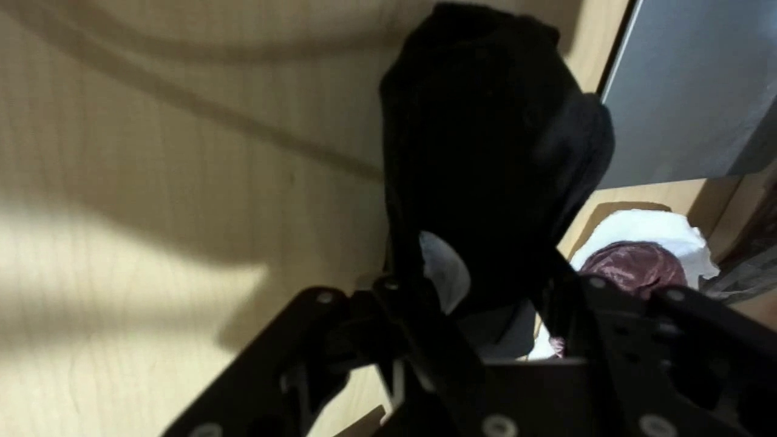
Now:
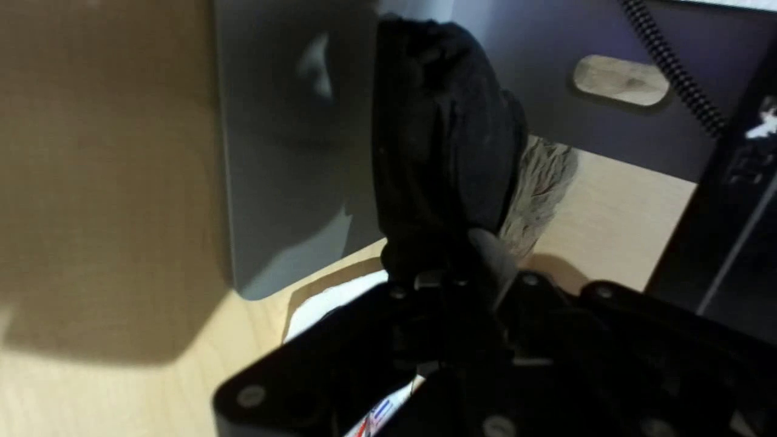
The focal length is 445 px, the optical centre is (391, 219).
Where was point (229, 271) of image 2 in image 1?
hidden
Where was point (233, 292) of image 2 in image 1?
hidden
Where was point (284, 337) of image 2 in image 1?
[573, 254]
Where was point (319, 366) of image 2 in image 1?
on the gripper
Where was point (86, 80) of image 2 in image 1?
out of view
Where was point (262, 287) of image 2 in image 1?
hidden
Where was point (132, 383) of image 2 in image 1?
hidden
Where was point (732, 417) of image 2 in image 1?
on the gripper
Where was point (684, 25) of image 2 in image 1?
out of view
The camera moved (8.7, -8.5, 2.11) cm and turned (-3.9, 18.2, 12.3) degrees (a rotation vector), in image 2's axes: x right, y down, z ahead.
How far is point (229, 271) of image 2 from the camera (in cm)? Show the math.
Same point in image 1: hidden, so can't triangulate
Estimated depth ~ 22.1 cm
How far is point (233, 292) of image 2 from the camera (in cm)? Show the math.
Same point in image 1: hidden, so can't triangulate
Estimated depth ~ 22.9 cm
